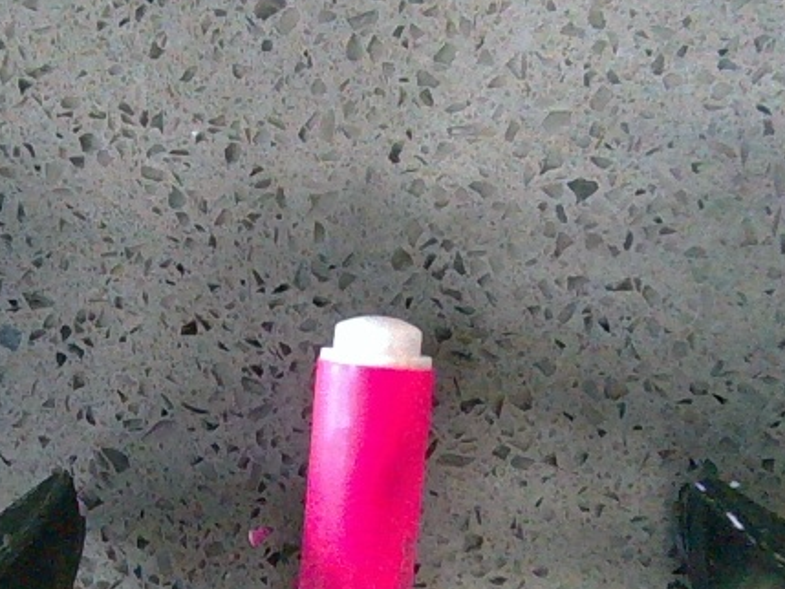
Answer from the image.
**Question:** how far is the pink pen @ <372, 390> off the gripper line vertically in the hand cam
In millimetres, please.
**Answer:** Offset is 18 mm up.

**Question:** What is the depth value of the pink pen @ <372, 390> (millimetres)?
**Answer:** It's about 91 mm away.

